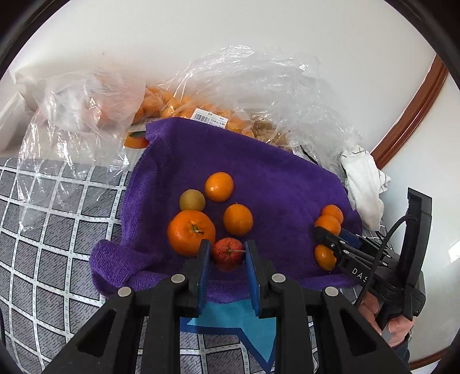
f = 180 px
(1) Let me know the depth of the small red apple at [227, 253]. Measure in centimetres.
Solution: 11.0 centimetres.
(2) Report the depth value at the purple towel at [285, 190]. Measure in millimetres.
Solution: 266 millimetres.
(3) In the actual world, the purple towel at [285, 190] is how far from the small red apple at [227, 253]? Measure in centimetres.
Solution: 18.7 centimetres.
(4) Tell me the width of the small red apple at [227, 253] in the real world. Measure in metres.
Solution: 0.022 metres.
